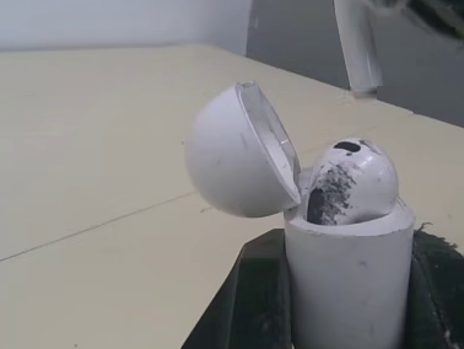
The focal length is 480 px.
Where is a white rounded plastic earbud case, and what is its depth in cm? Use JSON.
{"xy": [349, 256], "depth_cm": 6.9}
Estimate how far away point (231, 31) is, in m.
0.832
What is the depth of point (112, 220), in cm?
26.4
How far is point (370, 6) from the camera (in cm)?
8.0
